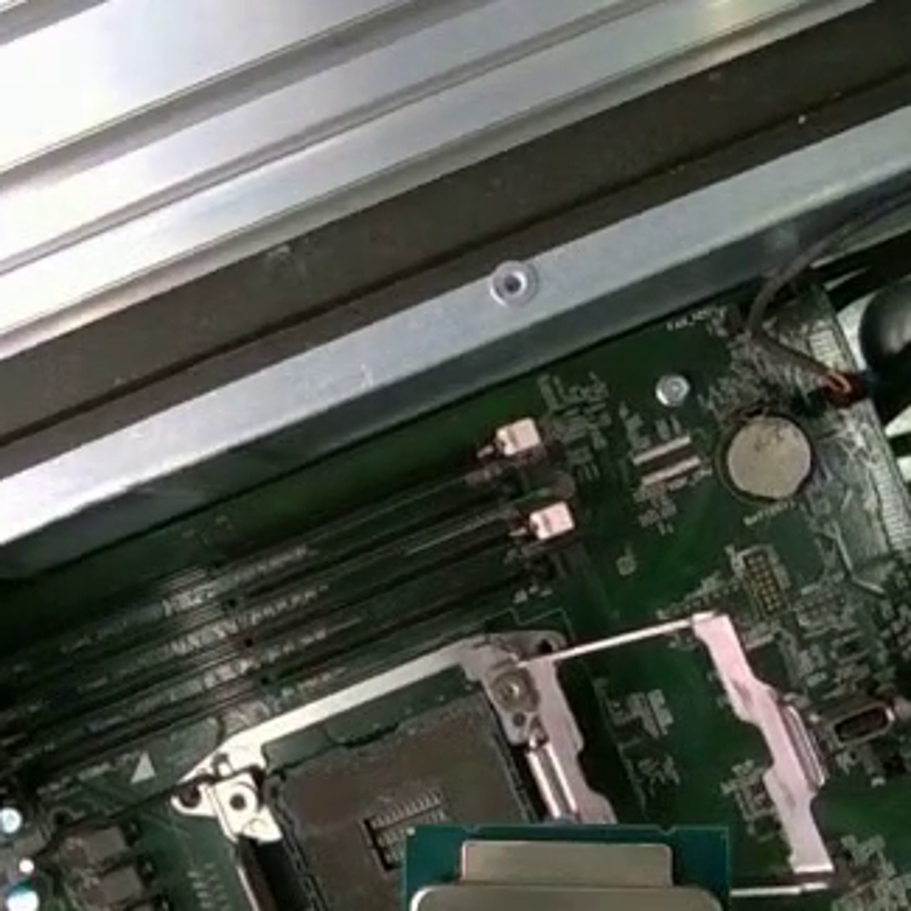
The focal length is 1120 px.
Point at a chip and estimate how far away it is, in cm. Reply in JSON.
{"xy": [351, 808], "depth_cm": 26.7}
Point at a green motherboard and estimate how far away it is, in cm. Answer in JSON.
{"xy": [82, 811], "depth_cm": 27.0}
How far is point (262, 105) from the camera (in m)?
0.289
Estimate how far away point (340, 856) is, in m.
0.268
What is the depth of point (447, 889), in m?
0.151
